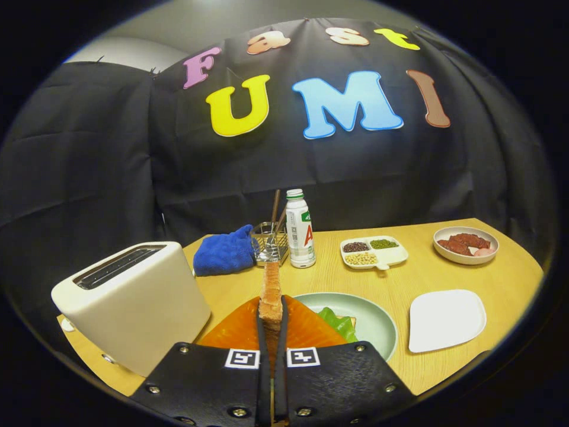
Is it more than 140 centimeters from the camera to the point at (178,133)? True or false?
False.

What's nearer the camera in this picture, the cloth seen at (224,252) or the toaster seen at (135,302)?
The toaster, by the look of it.

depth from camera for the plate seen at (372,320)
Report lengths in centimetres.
Somewhere near 21.9 centimeters.

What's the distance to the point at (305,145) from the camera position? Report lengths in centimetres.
Around 64.0 centimeters.

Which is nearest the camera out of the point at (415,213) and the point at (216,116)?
That would be the point at (415,213).

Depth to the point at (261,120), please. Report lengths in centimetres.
It's roughly 66.3 centimeters from the lens.

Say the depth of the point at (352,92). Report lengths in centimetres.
The point at (352,92) sits about 53.0 centimeters away.

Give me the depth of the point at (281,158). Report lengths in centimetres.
Close to 67.5 centimeters.

